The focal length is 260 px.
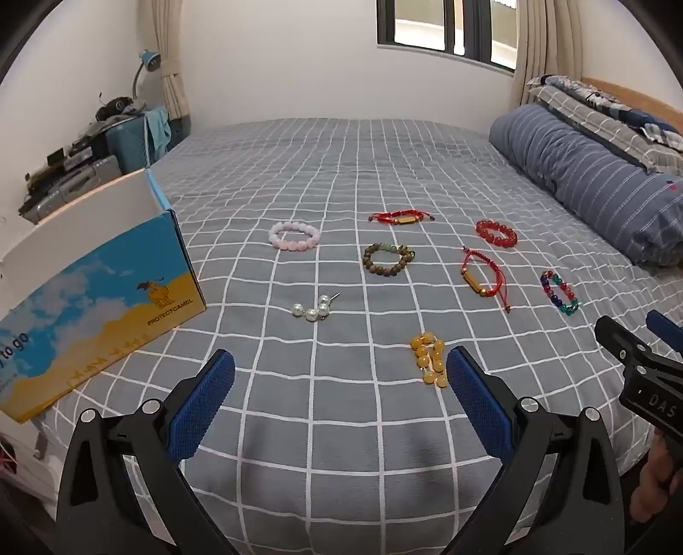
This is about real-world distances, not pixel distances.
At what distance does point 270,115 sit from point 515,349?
132.4 cm

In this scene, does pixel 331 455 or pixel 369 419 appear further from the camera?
pixel 369 419

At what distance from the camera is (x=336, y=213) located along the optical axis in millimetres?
413

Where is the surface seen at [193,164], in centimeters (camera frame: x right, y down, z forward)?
(-52.6, -41.7, 77.0)

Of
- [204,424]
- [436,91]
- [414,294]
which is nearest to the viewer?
[204,424]

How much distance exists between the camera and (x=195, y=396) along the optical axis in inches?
2.84

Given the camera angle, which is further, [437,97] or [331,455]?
[437,97]

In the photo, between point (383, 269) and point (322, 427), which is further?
point (383, 269)

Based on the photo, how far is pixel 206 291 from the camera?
270 mm

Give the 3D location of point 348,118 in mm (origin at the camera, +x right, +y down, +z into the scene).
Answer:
(44, -767, 1068)

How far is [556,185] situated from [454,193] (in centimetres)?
42.6

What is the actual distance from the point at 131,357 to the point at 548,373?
1.340 feet

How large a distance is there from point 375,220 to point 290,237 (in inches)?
5.23

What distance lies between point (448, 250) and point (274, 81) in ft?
3.899

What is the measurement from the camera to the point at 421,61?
85.0 cm

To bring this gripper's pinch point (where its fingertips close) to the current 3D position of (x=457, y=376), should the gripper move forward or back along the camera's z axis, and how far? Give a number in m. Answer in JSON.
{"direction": "back", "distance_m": 0.034}

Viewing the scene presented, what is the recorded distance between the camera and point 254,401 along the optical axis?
0.577ft

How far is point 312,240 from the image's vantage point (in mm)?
330

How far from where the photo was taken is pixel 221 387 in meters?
0.093

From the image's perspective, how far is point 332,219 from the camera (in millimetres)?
396

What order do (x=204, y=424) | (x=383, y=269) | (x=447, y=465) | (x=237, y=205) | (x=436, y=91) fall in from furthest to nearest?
(x=436, y=91) > (x=237, y=205) > (x=383, y=269) > (x=447, y=465) > (x=204, y=424)

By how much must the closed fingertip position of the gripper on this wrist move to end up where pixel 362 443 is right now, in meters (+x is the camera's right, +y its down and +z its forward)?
(0.016, 0.075, 0.022)

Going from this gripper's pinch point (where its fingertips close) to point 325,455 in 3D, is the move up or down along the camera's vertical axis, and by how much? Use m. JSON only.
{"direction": "down", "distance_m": 0.081}

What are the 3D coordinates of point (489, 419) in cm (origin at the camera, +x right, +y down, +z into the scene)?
(4.8, 4.5, 6.6)

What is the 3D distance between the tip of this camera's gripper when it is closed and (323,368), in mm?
82

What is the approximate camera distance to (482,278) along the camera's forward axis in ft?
0.932

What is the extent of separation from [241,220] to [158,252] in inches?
8.56
